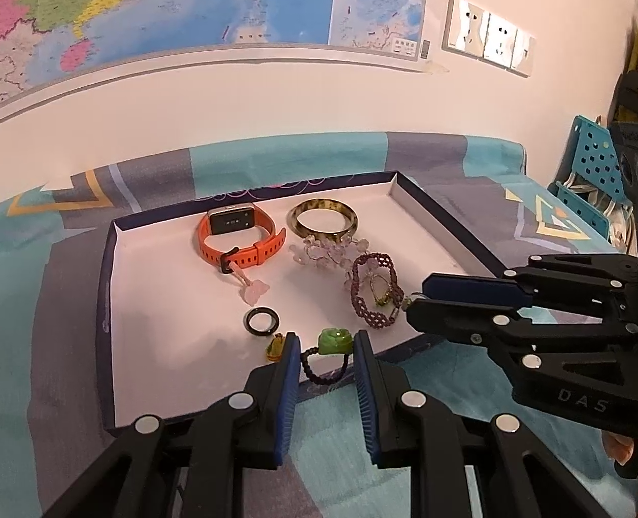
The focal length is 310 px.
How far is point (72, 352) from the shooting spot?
16.2cm

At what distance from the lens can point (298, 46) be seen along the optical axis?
0.286 meters

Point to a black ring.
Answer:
[262, 323]

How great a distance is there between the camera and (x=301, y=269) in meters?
0.246

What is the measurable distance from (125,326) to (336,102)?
33.2 cm

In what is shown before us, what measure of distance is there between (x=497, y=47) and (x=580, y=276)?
0.458 m

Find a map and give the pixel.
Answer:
(119,11)

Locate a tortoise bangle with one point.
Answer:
(322, 221)

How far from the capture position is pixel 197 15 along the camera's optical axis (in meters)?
0.221

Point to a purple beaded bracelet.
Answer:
(375,292)

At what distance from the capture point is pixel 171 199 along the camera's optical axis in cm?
31.9

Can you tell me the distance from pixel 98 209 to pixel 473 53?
554 mm

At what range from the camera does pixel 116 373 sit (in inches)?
5.81

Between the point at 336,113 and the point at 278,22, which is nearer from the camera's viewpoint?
the point at 278,22

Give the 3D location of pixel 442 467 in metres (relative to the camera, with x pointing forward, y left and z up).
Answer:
(0.053, -0.027, -0.045)

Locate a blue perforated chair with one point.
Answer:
(591, 178)

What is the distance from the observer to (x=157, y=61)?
0.236m

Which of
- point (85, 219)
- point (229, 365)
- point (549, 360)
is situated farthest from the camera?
point (85, 219)

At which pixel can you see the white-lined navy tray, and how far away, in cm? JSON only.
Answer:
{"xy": [160, 341], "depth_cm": 18.2}

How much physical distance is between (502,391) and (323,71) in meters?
0.364

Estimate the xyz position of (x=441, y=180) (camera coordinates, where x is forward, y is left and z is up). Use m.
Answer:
(0.395, -0.167, 0.108)

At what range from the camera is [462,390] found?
0.584 feet

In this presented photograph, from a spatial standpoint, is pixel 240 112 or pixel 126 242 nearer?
pixel 126 242
